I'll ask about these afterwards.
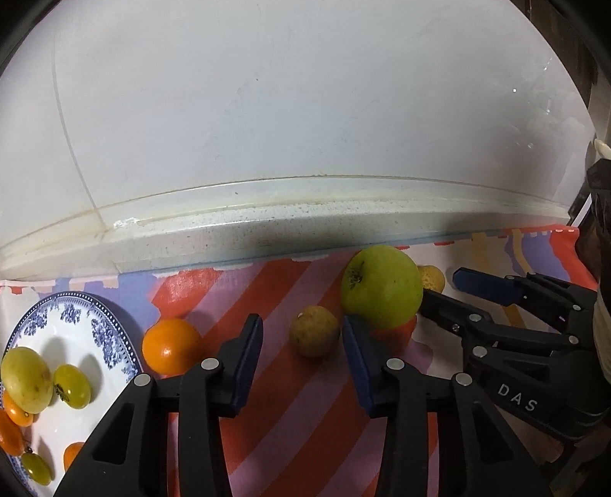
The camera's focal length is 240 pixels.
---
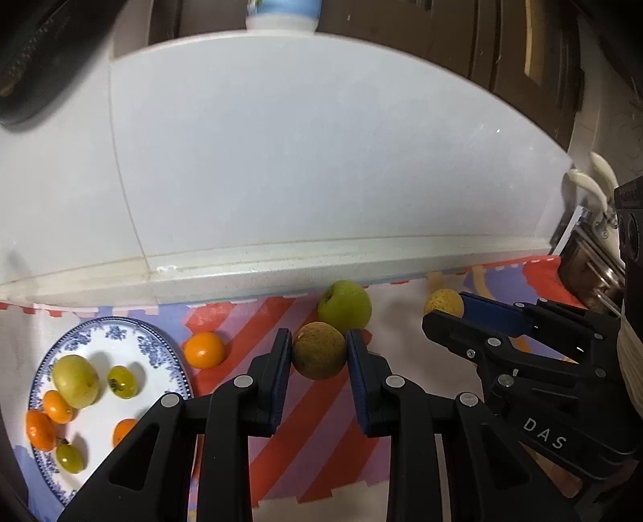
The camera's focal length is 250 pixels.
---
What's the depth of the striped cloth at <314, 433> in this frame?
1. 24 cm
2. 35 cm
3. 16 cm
3. 16 cm
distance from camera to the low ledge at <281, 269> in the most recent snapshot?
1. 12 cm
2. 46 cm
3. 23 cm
3. 23 cm
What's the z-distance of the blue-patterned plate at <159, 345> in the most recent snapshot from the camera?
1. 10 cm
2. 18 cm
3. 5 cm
2. 18 cm
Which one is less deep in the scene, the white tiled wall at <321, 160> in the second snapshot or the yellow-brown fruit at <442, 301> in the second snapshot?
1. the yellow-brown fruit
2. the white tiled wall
1. the yellow-brown fruit
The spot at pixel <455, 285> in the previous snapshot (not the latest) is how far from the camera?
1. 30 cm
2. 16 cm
2. 16 cm
